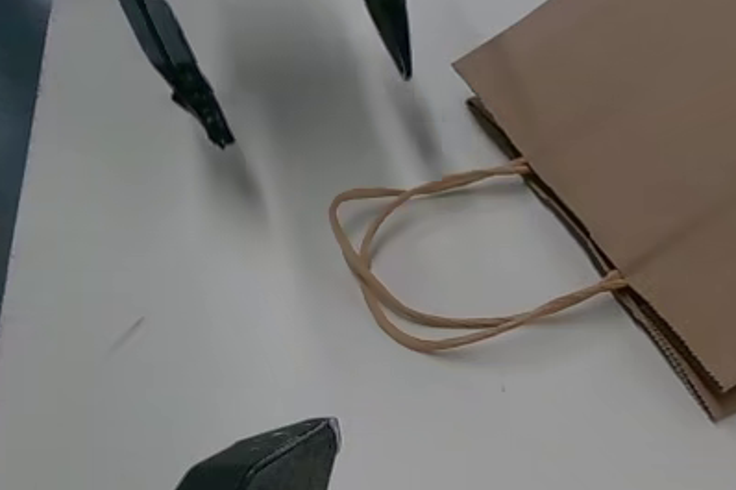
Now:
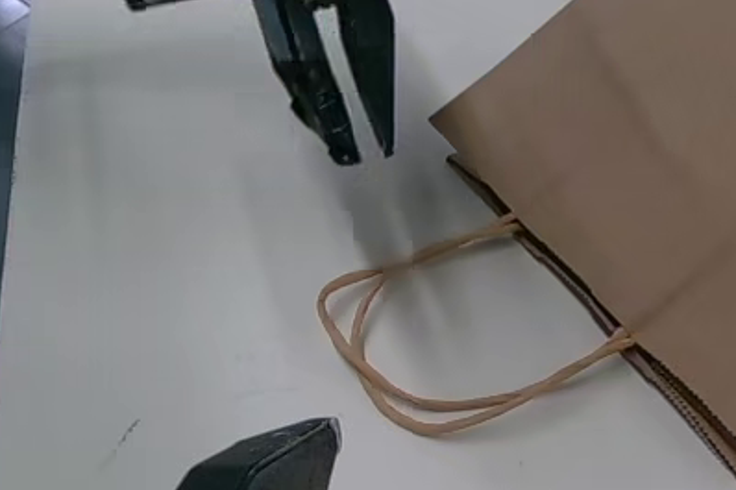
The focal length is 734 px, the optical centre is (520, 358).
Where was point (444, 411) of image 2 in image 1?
[440, 327]
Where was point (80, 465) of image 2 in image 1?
[92, 346]
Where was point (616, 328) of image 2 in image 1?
[611, 270]
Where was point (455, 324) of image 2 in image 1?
[459, 253]
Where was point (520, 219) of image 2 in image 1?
[530, 163]
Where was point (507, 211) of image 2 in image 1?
[518, 155]
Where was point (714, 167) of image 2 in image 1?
[720, 125]
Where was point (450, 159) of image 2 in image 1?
[469, 102]
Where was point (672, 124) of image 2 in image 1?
[684, 82]
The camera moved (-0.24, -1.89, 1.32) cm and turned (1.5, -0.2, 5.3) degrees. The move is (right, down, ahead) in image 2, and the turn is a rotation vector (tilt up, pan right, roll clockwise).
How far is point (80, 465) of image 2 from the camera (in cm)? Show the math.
Same point in image 1: (92, 346)
Lens distortion: small
Without the rotation = (92, 346) rotated by (-1.5, 0.2, -5.3) degrees = (97, 405)
Disparity in y = 405 - 465 = -60 px
Pixels from centre = 405 - 358 = 47 px
Depth = (focal length · move down - pixels from centre · move ahead) / disparity = (734 · (-1.89) - 47 · 1.32) / (-60) = (-1387.26 - 62.04) / (-60) = -1449.3 / (-60) = 24.2 cm
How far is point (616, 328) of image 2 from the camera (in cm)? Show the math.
Same point in image 1: (611, 270)
Lens distortion: small
Without the rotation = (611, 270) rotated by (-1.5, 0.2, -5.3) degrees = (606, 281)
Disparity in y = 281 - 328 = -47 px
Pixels from centre = 281 - 358 = -77 px
Depth = (focal length · move down - pixels from centre · move ahead) / disparity = (734 · (-1.89) - (-77) · 1.32) / (-47) = (-1387.26 - (-101.64)) / (-47) = -1285.62 / (-47) = 27.4 cm
